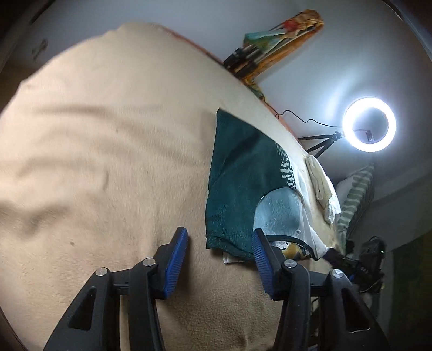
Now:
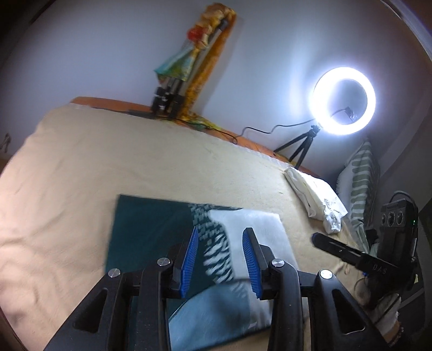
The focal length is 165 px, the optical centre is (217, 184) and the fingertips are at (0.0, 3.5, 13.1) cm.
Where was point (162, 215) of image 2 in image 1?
[252, 138]
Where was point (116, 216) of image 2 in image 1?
[216, 126]
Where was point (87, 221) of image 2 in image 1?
[191, 121]
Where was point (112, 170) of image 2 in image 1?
[202, 92]
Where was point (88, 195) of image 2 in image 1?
[183, 102]
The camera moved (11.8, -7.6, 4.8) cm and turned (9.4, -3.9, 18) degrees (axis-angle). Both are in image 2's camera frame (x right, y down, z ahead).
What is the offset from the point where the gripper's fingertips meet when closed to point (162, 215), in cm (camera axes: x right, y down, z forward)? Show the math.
Same point in image 1: (252, 138)
Lens distortion: small
Corrected for the turn = (252, 138) rotated by (-9.4, 3.9, -18) degrees = (251, 155)
Disparity in x = 251 − 162 = 89 px
Pixels from centre = 251 − 217 = 34 px
Depth = (focal length × move right − pixels from centre × move ahead) ÷ disparity = (165 × 11.8 − 34 × 4.8) ÷ 89 = (1947 − 163.2) ÷ 89 = 1783.8 ÷ 89 = 20.0 cm
Right of the camera ≈ -7.1 cm
Down from the camera ≈ 4.0 cm
Offset = (right, down, depth) − fingertips = (-7.1, 4.0, 20.0) − (0.0, 3.5, 13.1) = (-7.1, 0.5, 6.9) cm
Between the fingers? no
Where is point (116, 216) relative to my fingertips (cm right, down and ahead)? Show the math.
Same point in image 1: (216, 126)
Lens distortion: too large to triangulate
Estimated depth ≈ 17.2 cm
Right of the camera ≈ -12.3 cm
Down from the camera ≈ 3.8 cm
Offset = (right, down, depth) − fingertips = (-12.3, 3.8, 17.2) − (0.0, 3.5, 13.1) = (-12.3, 0.3, 4.1) cm
Between the fingers? no
